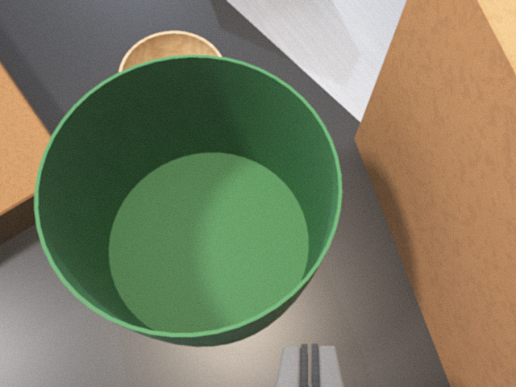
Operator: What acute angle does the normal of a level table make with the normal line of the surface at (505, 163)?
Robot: 90°
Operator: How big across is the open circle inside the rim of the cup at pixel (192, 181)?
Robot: 9.6 cm
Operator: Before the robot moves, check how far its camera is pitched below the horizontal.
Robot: 69°
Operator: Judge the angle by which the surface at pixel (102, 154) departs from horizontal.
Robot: 87°
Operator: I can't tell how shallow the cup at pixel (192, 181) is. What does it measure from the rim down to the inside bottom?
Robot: 7.3 cm
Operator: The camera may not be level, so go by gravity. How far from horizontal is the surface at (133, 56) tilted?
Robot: 80°
